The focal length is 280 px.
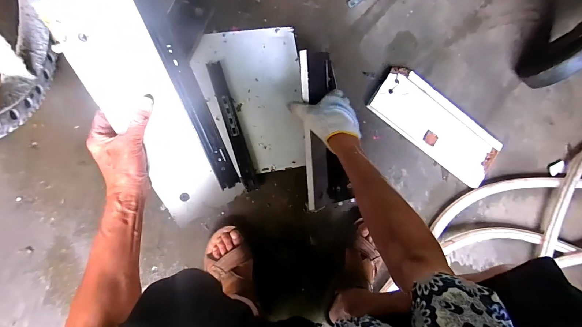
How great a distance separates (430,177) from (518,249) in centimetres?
35.1

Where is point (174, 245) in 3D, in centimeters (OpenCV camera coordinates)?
(-27.8, 19.7, 67.3)

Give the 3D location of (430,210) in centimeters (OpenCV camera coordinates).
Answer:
(38.6, 12.9, 78.4)

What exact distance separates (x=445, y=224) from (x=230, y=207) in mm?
577

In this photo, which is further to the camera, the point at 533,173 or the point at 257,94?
the point at 533,173

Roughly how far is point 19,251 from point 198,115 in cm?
55.7

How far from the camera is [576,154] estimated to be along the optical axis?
863 millimetres

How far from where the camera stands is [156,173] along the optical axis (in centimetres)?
44.3

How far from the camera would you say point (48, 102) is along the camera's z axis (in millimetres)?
635

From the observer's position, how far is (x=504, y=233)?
0.83 metres

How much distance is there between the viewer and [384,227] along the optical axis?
42.2 cm

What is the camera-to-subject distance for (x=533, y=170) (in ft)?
2.82

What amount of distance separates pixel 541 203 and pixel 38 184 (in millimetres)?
1337

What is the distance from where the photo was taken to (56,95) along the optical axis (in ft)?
2.07

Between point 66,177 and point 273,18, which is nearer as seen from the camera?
point 66,177

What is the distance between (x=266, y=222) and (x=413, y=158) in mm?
434

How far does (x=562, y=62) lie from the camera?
70.6 cm

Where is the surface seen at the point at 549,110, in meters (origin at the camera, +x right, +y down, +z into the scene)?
(0.794, -0.163, 0.867)

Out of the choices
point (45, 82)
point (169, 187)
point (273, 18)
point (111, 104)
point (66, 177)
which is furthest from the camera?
point (273, 18)

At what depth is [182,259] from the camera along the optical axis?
2.214 feet

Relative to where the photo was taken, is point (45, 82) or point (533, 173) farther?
point (533, 173)

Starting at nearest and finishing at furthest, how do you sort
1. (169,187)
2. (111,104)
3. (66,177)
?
1. (111,104)
2. (169,187)
3. (66,177)

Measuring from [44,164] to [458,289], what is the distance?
81.1 centimetres
